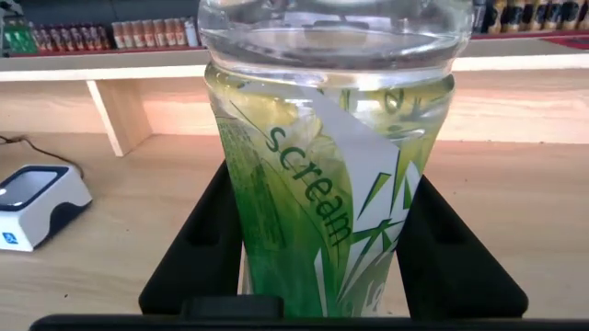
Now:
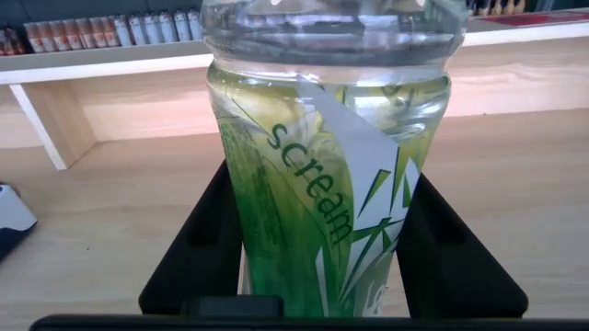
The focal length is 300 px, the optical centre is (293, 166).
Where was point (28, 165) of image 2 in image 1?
[94, 149]
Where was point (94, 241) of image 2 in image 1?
[133, 224]
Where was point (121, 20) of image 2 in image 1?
[191, 22]
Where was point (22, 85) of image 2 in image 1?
[95, 81]
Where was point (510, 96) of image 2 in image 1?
[576, 125]
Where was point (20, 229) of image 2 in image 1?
[78, 205]
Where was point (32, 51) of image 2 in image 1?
[116, 46]
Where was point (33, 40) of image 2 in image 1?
[117, 38]
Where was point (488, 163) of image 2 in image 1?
[535, 197]
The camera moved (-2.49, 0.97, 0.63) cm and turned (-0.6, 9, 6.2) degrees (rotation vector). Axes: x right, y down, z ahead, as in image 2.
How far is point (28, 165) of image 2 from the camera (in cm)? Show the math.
Match in image 1: (94, 149)
Lens distortion: small
With the camera's turn undone = (94, 149) rotated by (0.6, -9, -6.2) degrees = (17, 171)
Shift in x = 17 - 28 = -11 px
Pixels from centre = 17 - 293 = -276 px
Depth = (focal length · move right - pixels from centre · move ahead) / shift = (300 · (-2.49) - (-276) · 0.63) / (-11) = (-747 - (-173.88)) / (-11) = -573.12 / (-11) = 52.1 cm
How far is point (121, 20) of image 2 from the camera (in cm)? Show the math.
Match in image 1: (191, 22)
Lens distortion: small
With the camera's turn undone = (191, 22) rotated by (0.6, -9, -6.2) degrees = (117, 23)
Shift in x = 117 - 121 = -4 px, too small to triangulate
Depth ≈ 167.6 cm
